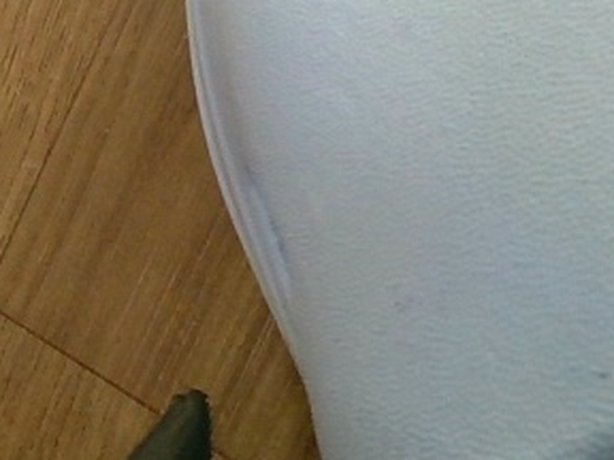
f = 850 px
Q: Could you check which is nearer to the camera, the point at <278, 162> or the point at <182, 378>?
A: point at <278, 162>
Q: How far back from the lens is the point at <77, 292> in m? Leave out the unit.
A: 0.148
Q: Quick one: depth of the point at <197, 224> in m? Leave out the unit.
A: 0.141
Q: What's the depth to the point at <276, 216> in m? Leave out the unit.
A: 0.097
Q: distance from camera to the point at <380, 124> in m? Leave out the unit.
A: 0.080
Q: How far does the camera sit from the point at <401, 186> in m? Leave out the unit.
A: 0.078
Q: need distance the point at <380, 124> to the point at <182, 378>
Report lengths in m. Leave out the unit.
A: 0.072
